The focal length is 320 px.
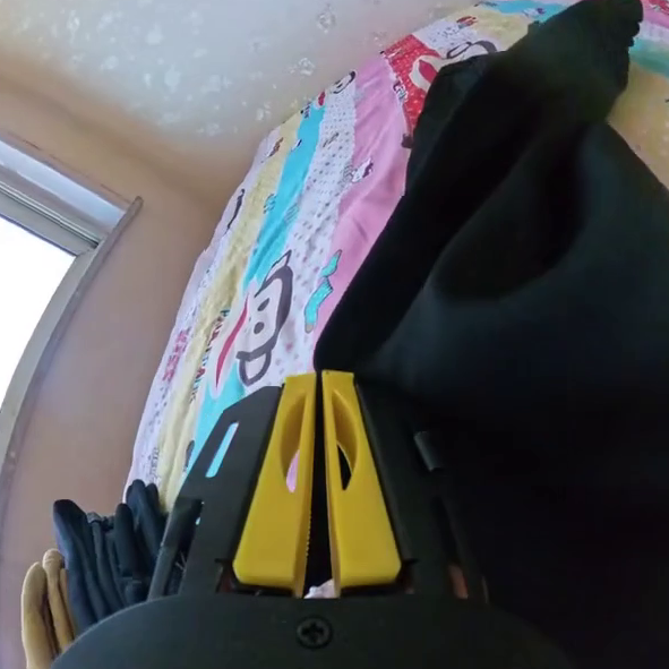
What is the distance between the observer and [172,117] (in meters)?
1.027

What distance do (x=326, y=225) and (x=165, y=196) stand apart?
1146mm

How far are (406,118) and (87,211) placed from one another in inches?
50.84

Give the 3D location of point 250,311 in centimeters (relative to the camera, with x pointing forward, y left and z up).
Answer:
(46.8, 12.5, 3.6)

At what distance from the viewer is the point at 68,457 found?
72.3 cm

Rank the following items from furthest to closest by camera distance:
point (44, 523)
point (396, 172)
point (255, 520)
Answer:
1. point (44, 523)
2. point (396, 172)
3. point (255, 520)

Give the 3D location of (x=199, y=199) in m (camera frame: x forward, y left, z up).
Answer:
(1.322, 0.600, 0.635)

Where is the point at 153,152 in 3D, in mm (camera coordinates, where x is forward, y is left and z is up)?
(1147, 765, 832)

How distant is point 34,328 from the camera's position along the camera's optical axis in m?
0.864

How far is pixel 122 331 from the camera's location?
3.166ft

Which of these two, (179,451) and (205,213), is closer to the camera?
(179,451)

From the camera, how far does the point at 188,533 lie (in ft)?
0.191

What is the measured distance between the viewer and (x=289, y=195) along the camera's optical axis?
609 mm

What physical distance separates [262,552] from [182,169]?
1558 mm

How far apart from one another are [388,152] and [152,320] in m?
0.986

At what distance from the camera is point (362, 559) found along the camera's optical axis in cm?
5.5

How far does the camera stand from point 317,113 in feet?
2.736

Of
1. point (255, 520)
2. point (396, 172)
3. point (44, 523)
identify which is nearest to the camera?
point (255, 520)

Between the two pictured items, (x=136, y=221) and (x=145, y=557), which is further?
(x=136, y=221)

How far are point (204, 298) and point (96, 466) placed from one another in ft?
2.300

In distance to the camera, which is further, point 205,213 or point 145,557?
point 205,213

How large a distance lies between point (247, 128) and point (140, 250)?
628 mm

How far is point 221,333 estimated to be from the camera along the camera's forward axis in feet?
1.668
